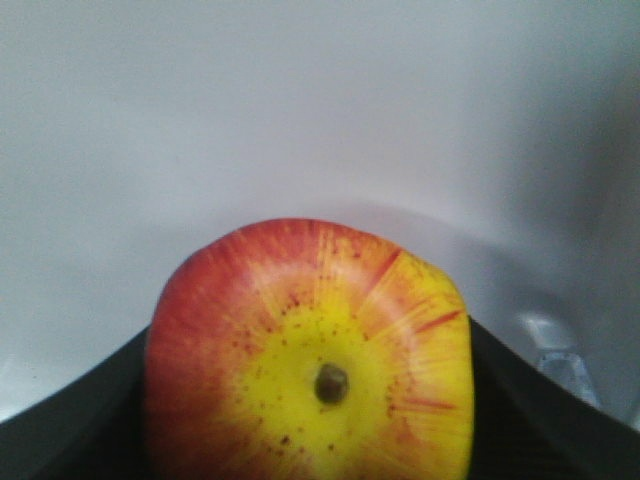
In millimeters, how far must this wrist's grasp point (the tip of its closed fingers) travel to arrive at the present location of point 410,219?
43

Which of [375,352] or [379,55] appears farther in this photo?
[379,55]

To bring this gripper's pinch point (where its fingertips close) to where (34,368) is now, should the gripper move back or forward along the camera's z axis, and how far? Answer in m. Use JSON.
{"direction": "forward", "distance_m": 0.041}

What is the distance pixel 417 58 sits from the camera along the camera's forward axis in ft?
0.39

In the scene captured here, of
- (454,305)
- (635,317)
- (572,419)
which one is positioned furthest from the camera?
(635,317)

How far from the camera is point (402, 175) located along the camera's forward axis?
0.13m

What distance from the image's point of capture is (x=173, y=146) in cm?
13.1

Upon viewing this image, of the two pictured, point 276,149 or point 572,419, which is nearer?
point 572,419

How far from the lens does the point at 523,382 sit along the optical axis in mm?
85

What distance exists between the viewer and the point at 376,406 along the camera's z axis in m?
0.09

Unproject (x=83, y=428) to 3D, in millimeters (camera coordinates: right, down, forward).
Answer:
(-32, 28, 68)

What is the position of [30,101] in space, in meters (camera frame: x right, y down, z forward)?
(-0.075, -0.032, 0.128)

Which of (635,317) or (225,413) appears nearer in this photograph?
(225,413)

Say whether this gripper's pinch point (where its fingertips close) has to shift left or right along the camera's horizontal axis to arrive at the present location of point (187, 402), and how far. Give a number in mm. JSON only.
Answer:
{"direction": "left", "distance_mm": 25}

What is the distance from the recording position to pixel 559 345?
5.58 inches

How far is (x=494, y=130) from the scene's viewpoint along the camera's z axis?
12.5cm

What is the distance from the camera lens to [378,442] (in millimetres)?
85

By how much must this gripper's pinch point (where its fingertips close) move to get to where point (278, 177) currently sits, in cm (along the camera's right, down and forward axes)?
(-1.1, -4.3, 1.3)

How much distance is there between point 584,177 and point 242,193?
0.09 metres

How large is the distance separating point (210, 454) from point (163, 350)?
2.2 centimetres

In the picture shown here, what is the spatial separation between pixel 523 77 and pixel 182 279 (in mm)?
92

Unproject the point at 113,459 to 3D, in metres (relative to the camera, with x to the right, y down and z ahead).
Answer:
(-0.031, 0.035, 0.074)

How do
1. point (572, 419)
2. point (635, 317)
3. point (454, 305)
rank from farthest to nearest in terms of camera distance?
1. point (635, 317)
2. point (454, 305)
3. point (572, 419)

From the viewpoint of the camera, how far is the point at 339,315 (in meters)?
0.09

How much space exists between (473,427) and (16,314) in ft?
0.48

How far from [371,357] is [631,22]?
0.10 metres

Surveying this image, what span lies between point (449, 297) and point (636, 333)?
63 mm
